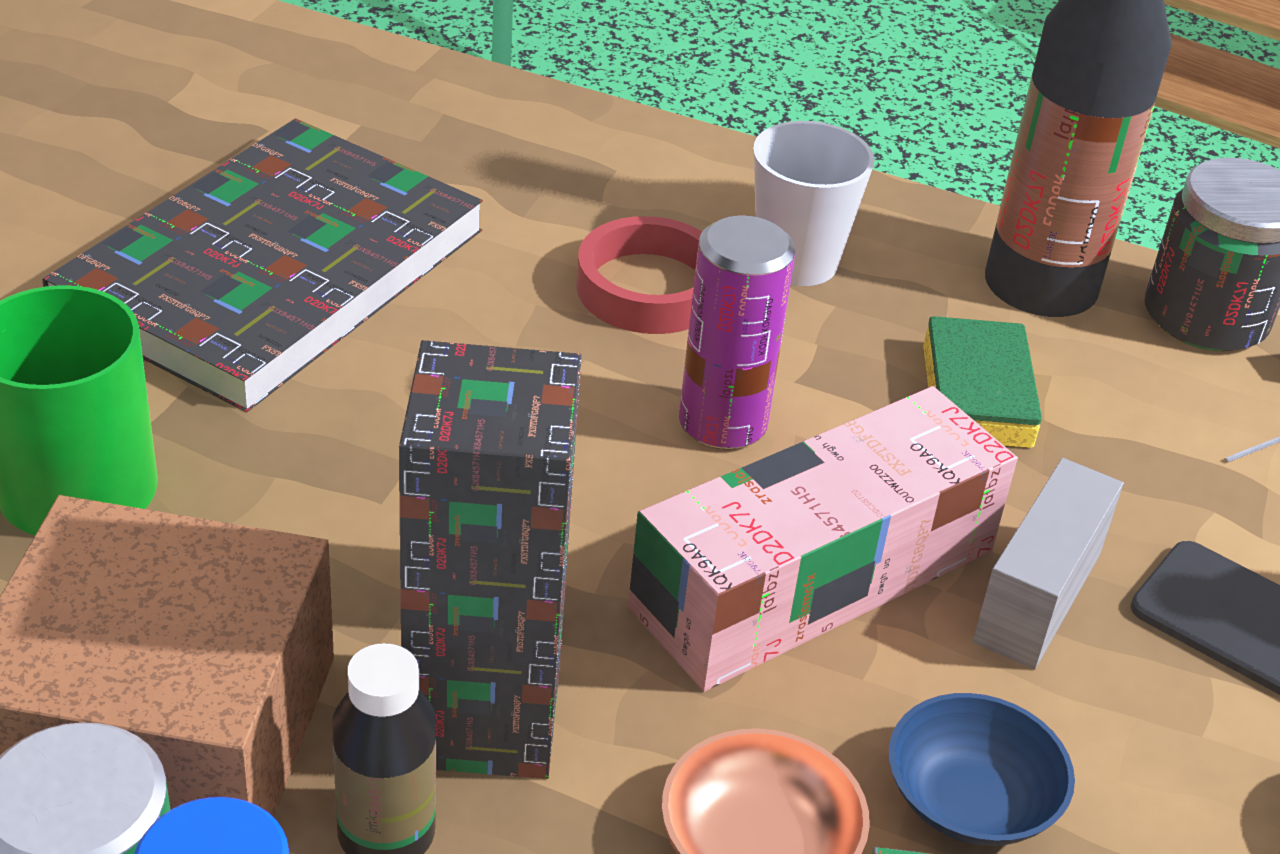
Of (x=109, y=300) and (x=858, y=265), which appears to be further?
(x=858, y=265)

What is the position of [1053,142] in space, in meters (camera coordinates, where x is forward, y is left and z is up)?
(1.152, -0.251, 0.173)

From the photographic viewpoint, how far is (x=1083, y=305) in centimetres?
123.0

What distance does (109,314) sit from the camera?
1008mm

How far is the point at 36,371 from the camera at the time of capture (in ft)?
3.384

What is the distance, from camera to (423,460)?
782 millimetres

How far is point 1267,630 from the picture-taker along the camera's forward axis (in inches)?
39.99

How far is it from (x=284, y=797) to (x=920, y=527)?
13.86 inches

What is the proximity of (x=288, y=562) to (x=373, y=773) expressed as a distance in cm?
12.1

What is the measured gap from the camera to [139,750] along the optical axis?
0.772 m

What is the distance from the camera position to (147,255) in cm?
116.5

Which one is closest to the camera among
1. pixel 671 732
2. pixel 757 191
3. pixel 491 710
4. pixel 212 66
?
pixel 491 710

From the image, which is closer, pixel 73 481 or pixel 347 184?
pixel 73 481

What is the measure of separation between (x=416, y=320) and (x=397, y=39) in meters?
0.345

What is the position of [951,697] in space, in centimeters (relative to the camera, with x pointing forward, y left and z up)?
(93.7, -15.4, -13.4)

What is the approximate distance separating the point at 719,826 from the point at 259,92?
705 mm

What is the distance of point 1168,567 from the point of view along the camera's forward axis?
3.435 ft
